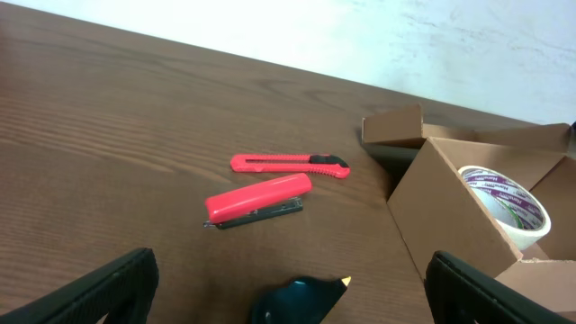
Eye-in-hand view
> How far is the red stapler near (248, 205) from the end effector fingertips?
The distance separating the red stapler near (248, 205) from the fingertips is 17.5 centimeters.
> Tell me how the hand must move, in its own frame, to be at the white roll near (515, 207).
In the end effector's own frame, reaching the white roll near (515, 207) takes a move of 23.2 centimeters right, 10.0 centimeters down and 17.7 centimeters forward.
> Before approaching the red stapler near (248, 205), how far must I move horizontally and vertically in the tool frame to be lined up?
To line the gripper up with the red stapler near (248, 205) in its own frame, it should move 3.7 centimeters left and 8.0 centimeters down.
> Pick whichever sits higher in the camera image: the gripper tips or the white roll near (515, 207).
The white roll near (515, 207) is higher in the camera image.
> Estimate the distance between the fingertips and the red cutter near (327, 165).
The distance separating the red cutter near (327, 165) from the fingertips is 27.2 centimeters.
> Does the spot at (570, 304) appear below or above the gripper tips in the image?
The spot at (570, 304) appears below the gripper tips in the image.
